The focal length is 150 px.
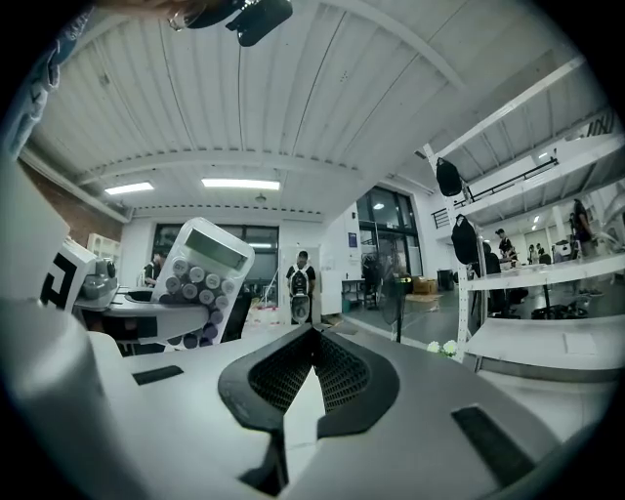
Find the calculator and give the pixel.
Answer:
(200, 278)

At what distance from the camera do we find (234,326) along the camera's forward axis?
1.043 meters

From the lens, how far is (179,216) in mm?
2975

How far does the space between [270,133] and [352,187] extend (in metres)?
1.678

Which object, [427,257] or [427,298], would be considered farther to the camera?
[427,257]

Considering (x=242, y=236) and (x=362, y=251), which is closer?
(x=242, y=236)

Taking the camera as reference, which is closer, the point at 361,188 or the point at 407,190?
the point at 361,188

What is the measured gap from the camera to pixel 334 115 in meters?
1.341

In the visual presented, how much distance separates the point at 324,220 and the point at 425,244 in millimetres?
4667

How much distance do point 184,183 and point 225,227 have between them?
1562 millimetres

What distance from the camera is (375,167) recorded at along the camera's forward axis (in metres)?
2.037

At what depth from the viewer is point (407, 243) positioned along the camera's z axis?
212.52 inches

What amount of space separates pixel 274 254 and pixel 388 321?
312.3 centimetres

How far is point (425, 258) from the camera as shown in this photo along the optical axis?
5.285m

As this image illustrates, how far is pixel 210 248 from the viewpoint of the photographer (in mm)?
141

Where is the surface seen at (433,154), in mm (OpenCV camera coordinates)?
(836, -682, 757)

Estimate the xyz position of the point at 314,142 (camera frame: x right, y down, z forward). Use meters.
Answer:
(0.009, -1.490, 1.734)

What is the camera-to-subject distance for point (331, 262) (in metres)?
3.839
